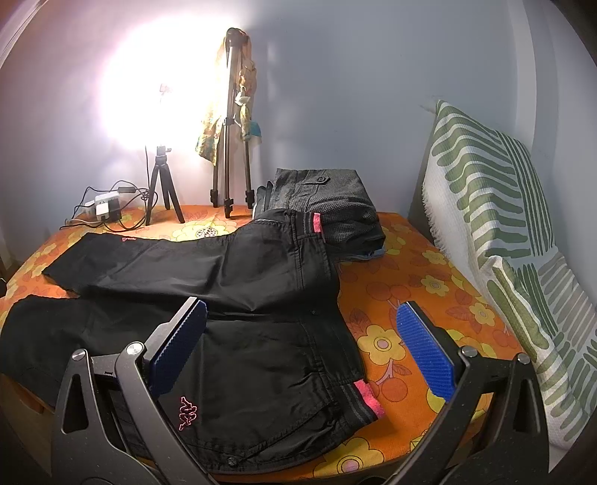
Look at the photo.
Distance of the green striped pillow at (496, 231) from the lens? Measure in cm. 41.0
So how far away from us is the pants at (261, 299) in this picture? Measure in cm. 31.6
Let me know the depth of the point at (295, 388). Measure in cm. 21.2
